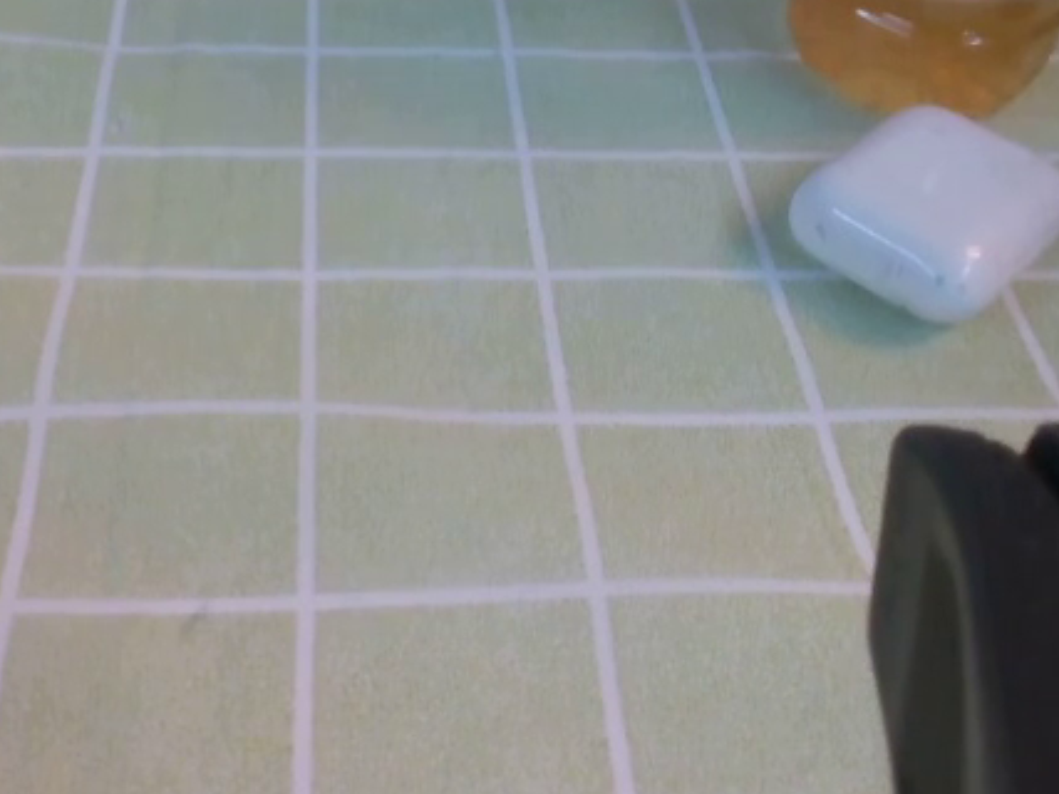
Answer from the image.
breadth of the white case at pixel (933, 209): 0.041 meters
